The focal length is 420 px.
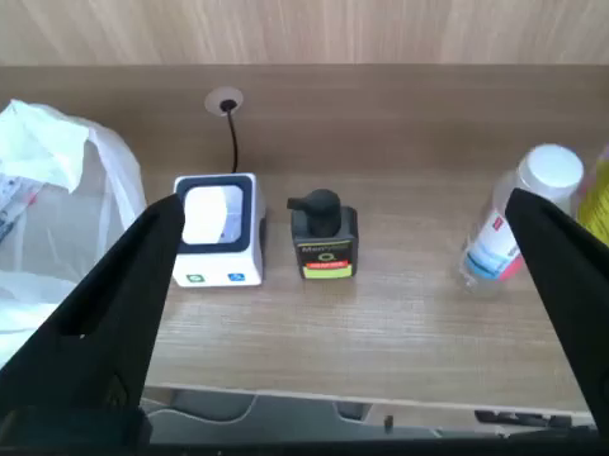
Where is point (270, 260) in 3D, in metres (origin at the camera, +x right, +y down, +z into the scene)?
(-0.038, 0.037, 0.480)

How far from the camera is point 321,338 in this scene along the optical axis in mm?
438

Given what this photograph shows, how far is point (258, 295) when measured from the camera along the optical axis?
46.2 cm

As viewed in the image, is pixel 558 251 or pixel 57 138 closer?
pixel 558 251

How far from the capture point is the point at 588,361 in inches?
3.35

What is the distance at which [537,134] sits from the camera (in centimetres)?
53.8

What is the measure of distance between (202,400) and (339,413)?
348mm

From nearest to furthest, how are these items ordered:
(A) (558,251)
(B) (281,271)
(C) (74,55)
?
(A) (558,251) < (B) (281,271) < (C) (74,55)

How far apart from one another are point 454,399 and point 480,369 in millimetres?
41

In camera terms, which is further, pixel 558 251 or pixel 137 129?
pixel 137 129

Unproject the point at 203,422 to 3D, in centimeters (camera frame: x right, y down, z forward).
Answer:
(-25.0, 48.5, 103.0)

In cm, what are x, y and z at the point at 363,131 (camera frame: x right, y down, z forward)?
(8.0, -13.0, 55.5)

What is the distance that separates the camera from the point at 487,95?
57.2cm

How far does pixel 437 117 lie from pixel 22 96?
601 millimetres

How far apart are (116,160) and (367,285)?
1.027 feet

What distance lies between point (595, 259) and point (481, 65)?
1.959ft

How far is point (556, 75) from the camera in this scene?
0.584 m

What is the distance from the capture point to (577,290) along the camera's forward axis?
8.8 cm

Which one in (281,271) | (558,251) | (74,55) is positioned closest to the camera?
(558,251)

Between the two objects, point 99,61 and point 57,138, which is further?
point 99,61

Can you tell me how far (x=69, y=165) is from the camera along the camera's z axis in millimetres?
509

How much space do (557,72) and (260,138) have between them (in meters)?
0.437

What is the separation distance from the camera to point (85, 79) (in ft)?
2.039
